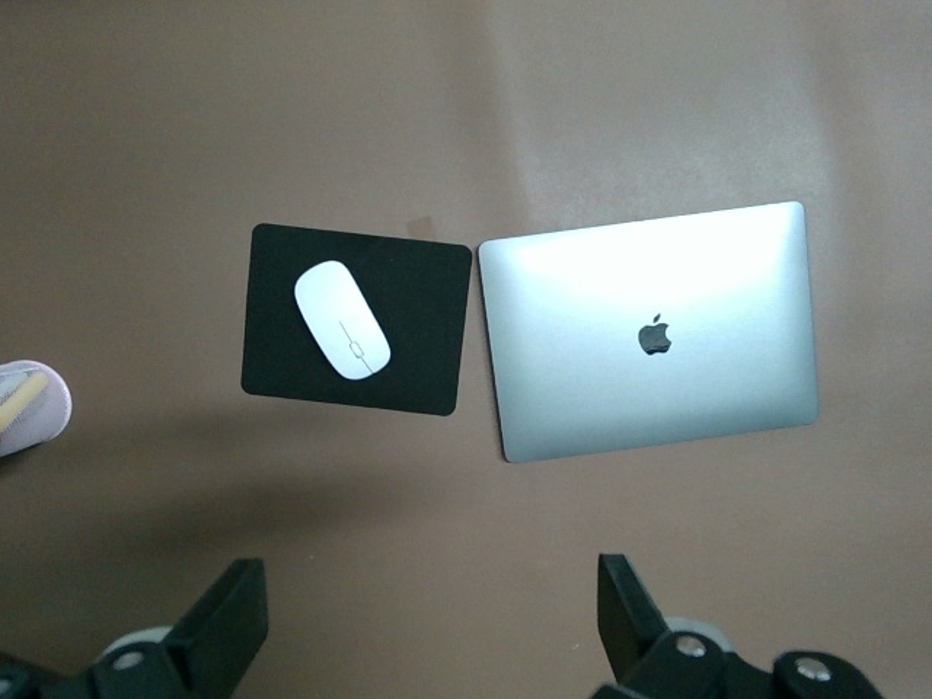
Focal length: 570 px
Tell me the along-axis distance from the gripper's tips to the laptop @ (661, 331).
I'd say 0.367 m.
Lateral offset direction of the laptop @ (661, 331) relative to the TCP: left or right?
Confirmed: right.
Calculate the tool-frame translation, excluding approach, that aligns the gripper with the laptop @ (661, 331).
The gripper should go 0.188 m to the right and 0.053 m up.
